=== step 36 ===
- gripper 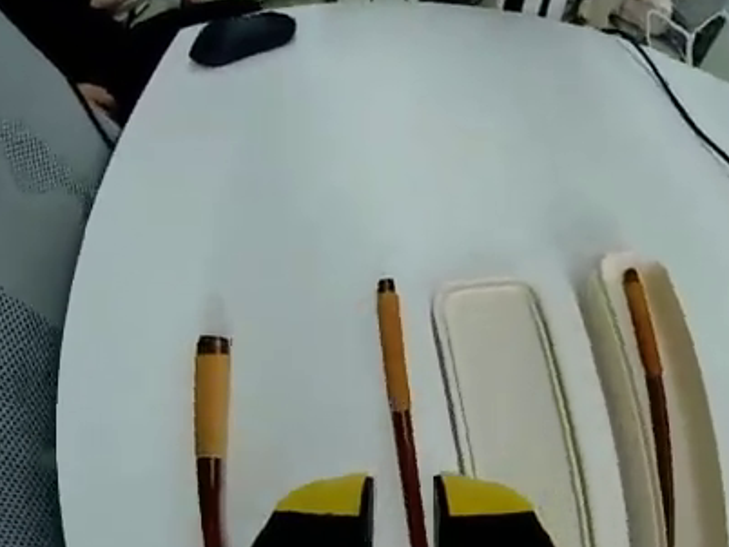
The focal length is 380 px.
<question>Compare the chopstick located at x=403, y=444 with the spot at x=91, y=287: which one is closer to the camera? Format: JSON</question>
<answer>{"value": "chopstick located at x=403, y=444"}</answer>
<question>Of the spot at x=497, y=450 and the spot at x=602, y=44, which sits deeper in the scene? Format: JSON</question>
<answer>{"value": "spot at x=602, y=44"}</answer>
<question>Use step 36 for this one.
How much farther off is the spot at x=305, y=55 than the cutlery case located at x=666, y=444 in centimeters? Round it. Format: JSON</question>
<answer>{"value_cm": 16}</answer>
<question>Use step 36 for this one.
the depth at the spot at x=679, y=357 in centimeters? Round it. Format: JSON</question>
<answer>{"value_cm": 15}</answer>
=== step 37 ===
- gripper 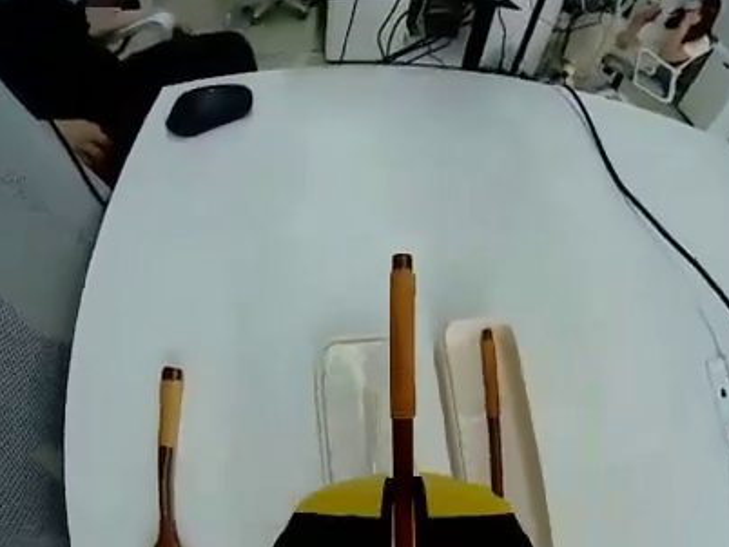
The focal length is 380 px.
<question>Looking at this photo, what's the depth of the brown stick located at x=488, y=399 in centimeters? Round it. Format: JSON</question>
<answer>{"value_cm": 23}</answer>
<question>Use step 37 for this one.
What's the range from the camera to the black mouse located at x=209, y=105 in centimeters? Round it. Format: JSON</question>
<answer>{"value_cm": 36}</answer>
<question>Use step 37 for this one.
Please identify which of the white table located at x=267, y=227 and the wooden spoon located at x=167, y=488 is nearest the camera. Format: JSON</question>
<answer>{"value": "wooden spoon"}</answer>
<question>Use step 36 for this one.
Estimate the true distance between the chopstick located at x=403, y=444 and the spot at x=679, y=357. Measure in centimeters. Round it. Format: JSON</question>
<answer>{"value_cm": 15}</answer>
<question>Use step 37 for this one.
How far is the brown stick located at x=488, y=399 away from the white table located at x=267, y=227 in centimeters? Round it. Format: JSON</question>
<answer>{"value_cm": 21}</answer>
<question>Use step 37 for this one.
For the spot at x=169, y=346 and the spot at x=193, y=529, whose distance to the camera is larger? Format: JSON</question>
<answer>{"value": "spot at x=169, y=346"}</answer>
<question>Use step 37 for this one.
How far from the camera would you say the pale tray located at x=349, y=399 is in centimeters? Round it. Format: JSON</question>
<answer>{"value_cm": 24}</answer>
